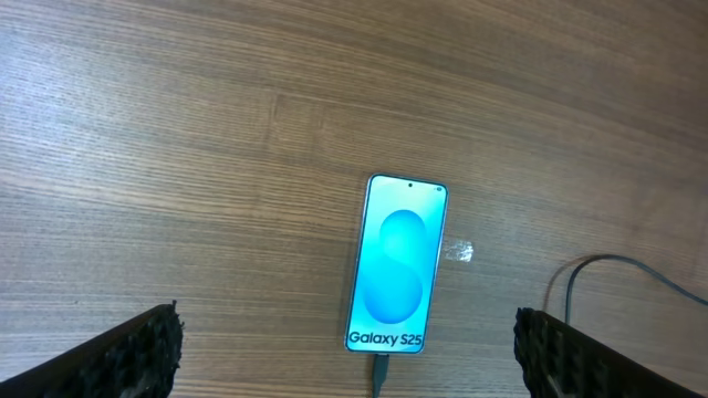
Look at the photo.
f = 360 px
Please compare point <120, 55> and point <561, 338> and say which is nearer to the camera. point <561, 338>
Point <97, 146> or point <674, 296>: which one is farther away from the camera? point <674, 296>
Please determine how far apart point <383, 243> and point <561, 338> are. 0.214 meters
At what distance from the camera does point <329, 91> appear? 0.281 meters
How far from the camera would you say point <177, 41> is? 0.251 meters
